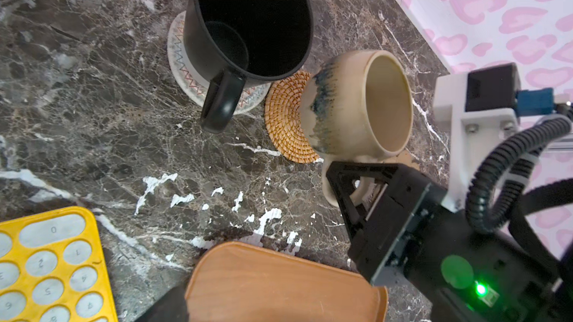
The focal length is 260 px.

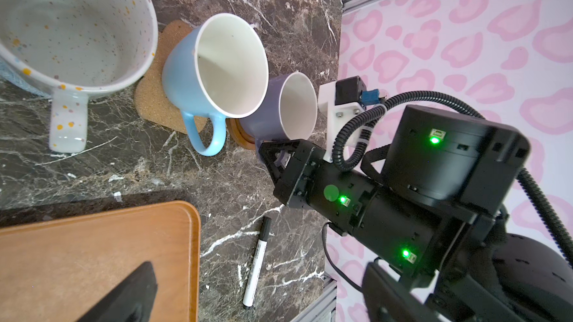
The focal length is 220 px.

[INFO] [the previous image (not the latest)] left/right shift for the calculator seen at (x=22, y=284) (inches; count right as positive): -8
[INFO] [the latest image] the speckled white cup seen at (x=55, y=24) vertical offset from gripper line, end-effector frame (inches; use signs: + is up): +4
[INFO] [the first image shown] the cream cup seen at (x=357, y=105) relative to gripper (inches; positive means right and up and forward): [+2, +1, +5]
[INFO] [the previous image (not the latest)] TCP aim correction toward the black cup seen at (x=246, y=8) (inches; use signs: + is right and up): [-2, +4]
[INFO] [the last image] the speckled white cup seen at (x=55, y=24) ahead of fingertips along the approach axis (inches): 6
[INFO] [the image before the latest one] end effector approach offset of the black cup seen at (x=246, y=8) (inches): 8
